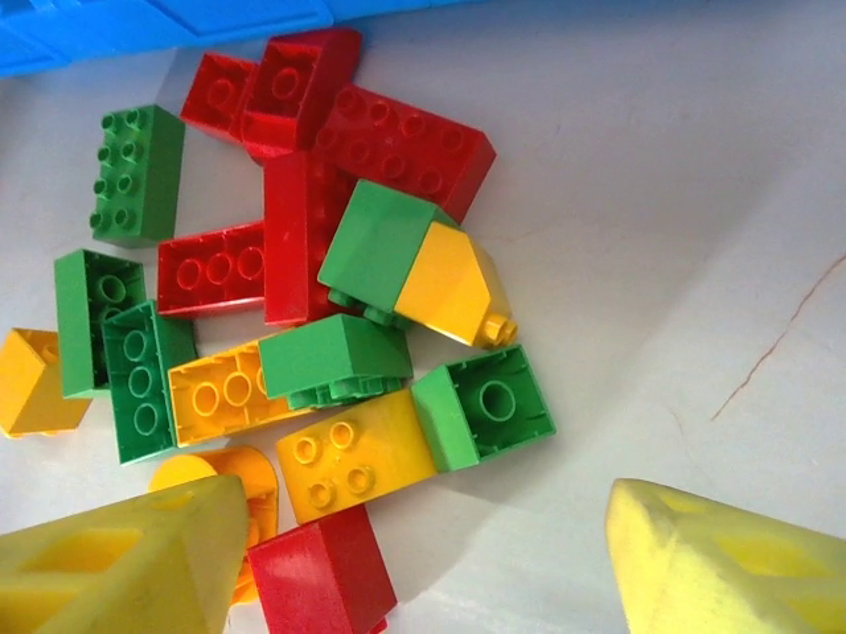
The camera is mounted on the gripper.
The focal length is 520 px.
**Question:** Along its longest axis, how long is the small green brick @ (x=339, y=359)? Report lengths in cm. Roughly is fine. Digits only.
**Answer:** 5

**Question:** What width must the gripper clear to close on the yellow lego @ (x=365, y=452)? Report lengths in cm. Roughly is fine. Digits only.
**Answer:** 3

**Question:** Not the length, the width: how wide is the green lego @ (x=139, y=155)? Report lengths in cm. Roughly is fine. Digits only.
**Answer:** 4

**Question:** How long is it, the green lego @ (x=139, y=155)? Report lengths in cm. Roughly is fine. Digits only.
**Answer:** 7

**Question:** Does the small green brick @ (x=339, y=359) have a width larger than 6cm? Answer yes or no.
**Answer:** No

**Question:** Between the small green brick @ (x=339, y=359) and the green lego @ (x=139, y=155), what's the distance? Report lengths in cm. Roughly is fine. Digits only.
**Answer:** 16

